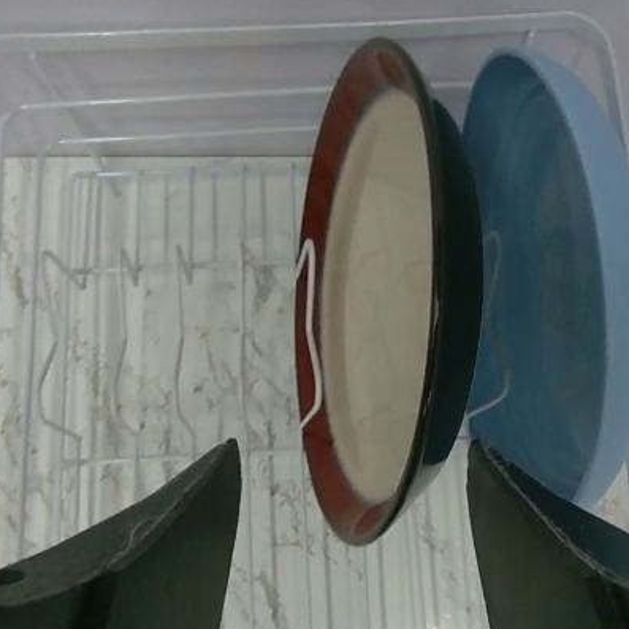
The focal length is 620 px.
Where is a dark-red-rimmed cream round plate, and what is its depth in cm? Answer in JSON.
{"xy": [388, 285], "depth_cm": 25.8}
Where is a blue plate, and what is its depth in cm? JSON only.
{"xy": [533, 347], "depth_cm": 25.4}
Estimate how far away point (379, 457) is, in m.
0.254
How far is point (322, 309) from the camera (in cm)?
33.6
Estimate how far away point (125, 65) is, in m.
0.316
